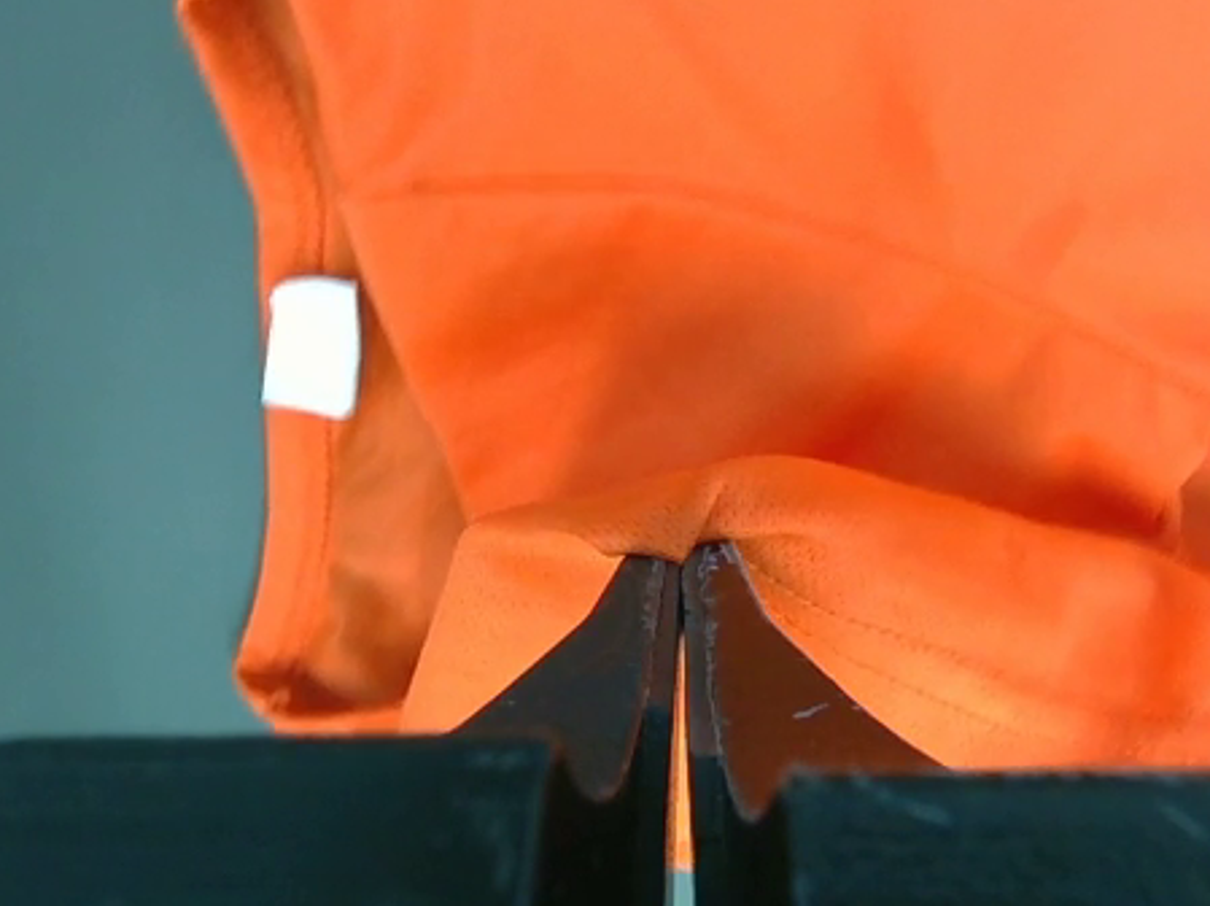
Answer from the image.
Before I do anything, I need to know how wide the white label is. In centimetres, please.
Around 1.7 centimeters, I'd say.
How long is the white label, as best you can tell? In centimetres, please.
My estimate is 2.6 centimeters.
What is the depth value of the orange t-shirt? In centimetres, please.
18.9 centimeters, roughly.
